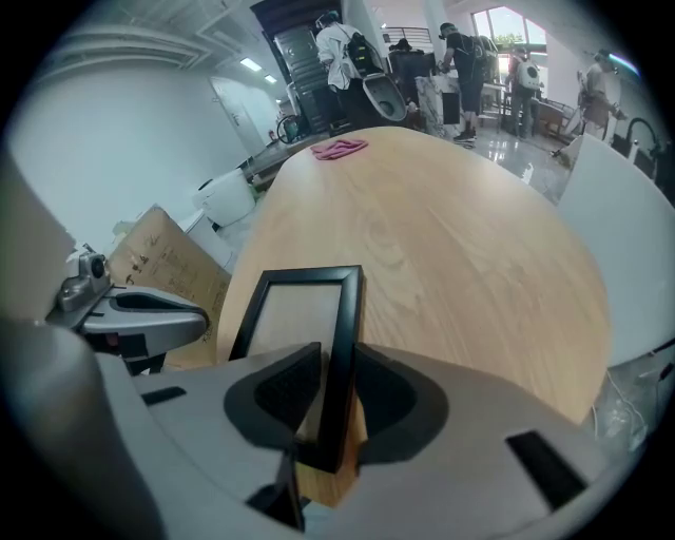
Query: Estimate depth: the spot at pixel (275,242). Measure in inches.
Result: 8.8 in
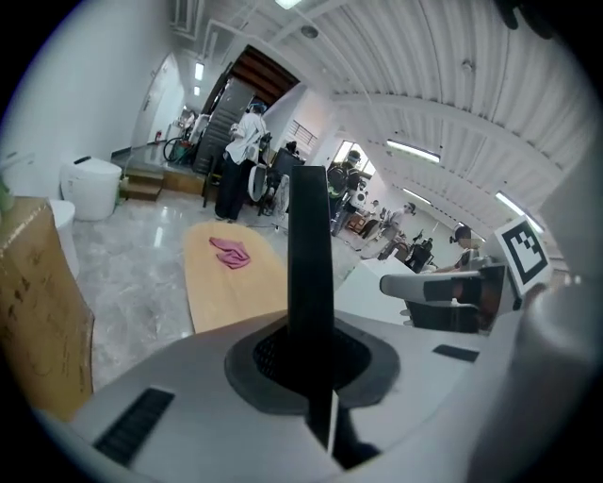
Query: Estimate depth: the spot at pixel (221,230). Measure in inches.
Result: 30.2 in
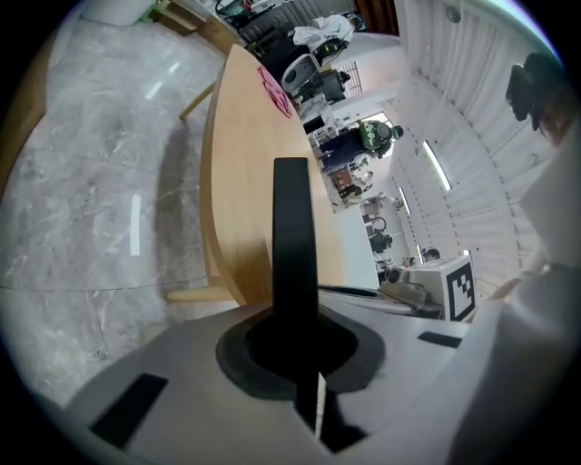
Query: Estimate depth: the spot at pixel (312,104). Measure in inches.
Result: 73.1 in
